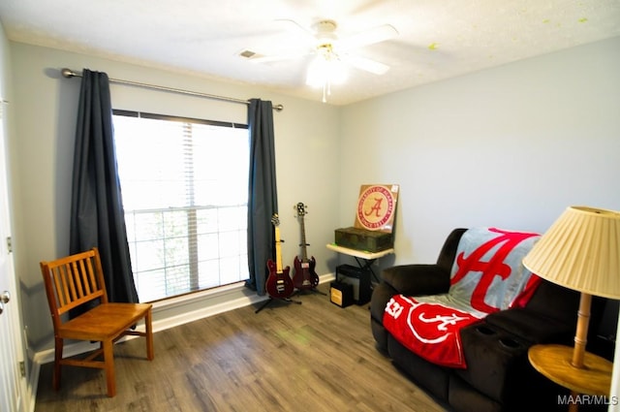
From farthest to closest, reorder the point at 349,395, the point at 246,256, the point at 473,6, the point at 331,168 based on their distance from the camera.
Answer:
the point at 331,168, the point at 246,256, the point at 349,395, the point at 473,6

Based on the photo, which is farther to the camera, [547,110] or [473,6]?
[547,110]

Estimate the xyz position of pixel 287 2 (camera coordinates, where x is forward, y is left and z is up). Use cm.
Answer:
(156, 12, 108)

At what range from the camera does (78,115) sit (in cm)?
219

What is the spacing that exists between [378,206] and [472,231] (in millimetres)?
1169

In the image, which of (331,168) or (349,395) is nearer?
(349,395)

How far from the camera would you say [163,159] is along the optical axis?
105 inches

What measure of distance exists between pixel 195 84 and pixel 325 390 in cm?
278

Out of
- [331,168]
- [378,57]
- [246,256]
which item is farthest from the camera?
[331,168]

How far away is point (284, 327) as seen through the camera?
2770 mm

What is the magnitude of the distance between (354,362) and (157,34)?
2.71 m

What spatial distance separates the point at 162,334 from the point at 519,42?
3640 millimetres

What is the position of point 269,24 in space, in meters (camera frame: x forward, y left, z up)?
(1.80, 0.25, 1.11)

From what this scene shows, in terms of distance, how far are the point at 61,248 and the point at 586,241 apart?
323 centimetres

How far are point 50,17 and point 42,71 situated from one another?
1.87 feet

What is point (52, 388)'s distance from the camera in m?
1.94

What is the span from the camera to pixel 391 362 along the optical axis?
223 centimetres

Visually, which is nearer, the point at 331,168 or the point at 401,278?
the point at 401,278

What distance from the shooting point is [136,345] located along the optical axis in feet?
8.10

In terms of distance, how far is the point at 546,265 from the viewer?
1275mm

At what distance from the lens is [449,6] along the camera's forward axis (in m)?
1.59

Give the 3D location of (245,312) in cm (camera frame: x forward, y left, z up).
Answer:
(308, 68, -112)

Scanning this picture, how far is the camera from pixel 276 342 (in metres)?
2.52
